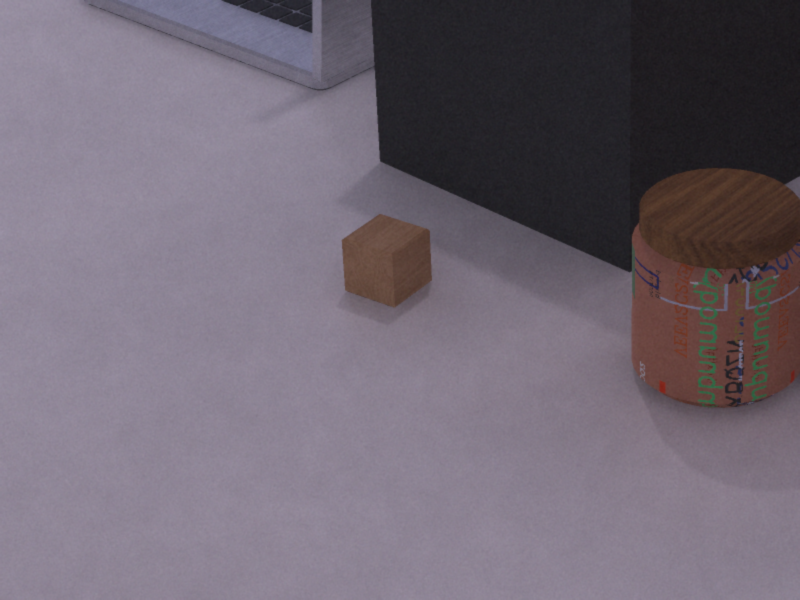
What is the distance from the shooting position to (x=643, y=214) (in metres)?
1.162

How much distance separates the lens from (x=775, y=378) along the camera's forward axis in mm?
1175

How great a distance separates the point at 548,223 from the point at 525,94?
77mm

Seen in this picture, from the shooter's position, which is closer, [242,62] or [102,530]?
[102,530]

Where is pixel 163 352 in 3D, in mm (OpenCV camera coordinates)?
(-125, 28, 1251)

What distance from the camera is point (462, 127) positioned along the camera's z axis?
135.7cm

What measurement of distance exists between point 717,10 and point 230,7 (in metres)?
0.442

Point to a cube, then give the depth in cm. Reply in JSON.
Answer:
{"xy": [387, 260], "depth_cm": 126.5}

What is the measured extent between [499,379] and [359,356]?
0.077 metres

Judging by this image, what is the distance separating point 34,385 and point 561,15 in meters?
0.340

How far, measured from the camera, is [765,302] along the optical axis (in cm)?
114.8

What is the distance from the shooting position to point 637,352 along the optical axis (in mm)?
1195

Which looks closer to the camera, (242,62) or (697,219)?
(697,219)

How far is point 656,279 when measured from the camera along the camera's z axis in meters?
1.156

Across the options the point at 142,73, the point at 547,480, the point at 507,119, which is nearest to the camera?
the point at 547,480

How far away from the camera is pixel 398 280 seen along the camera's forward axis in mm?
1273

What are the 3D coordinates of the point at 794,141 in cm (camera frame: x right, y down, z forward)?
(22.8, -9.2, 136.9)

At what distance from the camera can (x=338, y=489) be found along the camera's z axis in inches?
44.75
